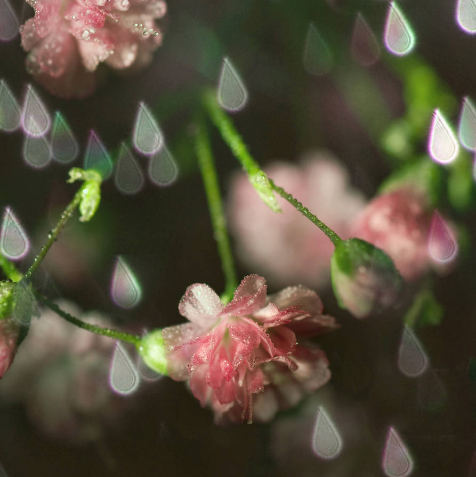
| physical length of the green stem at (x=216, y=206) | 1.2 centimetres |
